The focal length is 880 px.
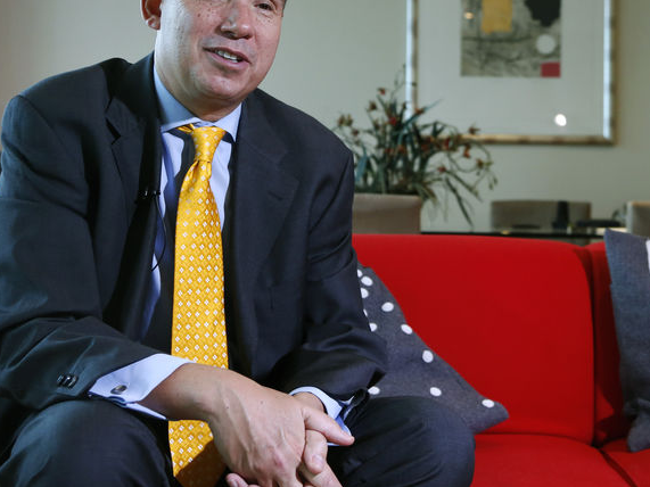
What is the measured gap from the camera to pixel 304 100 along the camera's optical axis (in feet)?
18.0

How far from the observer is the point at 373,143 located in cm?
548

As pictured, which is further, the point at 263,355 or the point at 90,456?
the point at 263,355

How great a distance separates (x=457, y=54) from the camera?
5.41 meters

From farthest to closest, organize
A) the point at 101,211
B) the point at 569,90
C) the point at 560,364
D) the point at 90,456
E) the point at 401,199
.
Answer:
1. the point at 569,90
2. the point at 401,199
3. the point at 560,364
4. the point at 101,211
5. the point at 90,456

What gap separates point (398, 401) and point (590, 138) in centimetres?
444

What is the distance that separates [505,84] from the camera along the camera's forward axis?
212 inches

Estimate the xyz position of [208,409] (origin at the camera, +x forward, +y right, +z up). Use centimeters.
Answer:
(111, -14, -21)

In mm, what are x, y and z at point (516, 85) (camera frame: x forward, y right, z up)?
(5387, 1188, 980)

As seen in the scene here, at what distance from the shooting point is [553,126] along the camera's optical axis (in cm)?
538

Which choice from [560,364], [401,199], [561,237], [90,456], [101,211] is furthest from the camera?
[561,237]

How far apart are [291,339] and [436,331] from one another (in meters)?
0.46

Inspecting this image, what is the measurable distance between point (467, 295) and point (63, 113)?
0.88 m

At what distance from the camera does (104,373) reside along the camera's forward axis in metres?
1.11

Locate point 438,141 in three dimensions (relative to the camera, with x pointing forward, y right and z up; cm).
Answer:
(336, 44, 39)

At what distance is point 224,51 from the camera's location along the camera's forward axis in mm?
1363

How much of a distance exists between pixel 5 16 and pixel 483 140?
10.0ft

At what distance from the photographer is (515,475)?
144 cm

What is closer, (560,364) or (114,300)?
(114,300)

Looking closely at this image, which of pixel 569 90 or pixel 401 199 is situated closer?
pixel 401 199

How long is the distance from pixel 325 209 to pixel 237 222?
0.55 feet

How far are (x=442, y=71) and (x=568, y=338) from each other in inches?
153

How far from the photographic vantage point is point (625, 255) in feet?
5.62
